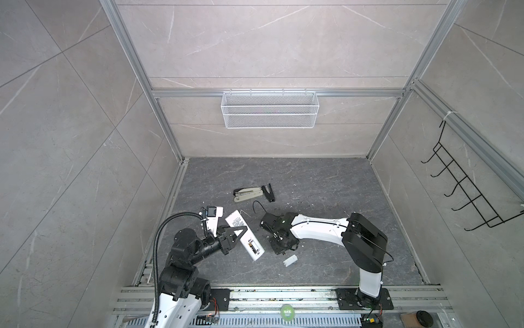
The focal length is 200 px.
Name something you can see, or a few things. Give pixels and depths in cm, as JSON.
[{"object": "white remote battery cover", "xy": [291, 260], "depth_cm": 84.6}, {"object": "white cable tie", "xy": [449, 112], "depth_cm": 70.9}, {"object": "black wire hook rack", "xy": [490, 217], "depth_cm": 60.0}, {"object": "grey black stapler", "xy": [241, 194], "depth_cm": 103.6}, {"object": "white wire mesh basket", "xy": [238, 112], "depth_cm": 89.8}]
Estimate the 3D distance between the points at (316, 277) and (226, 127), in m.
0.768
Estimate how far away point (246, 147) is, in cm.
120.0
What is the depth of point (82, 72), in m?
0.601
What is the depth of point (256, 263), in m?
0.835
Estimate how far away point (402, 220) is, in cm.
101.4
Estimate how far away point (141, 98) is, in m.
0.893
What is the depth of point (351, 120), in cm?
107.3
